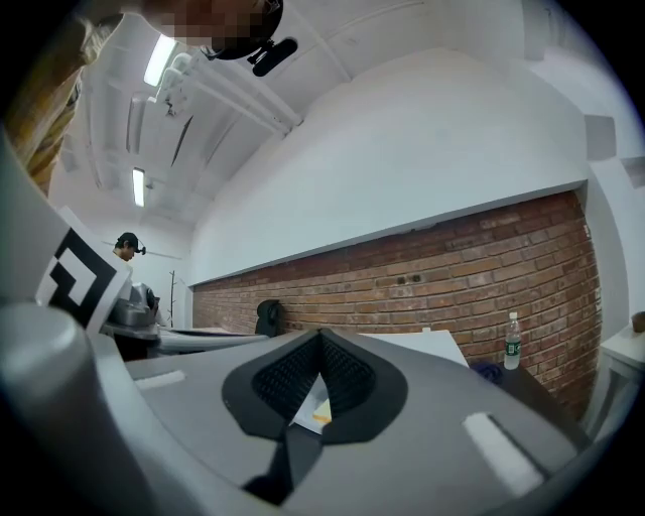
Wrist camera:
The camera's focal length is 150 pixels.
measured depth of the spot at column 181, row 239: 324 centimetres
the spot at column 279, row 139 camera depth: 144 centimetres
estimated depth of the spot at column 198, row 284: 265 centimetres
the spot at column 293, row 128 camera depth: 132 centimetres
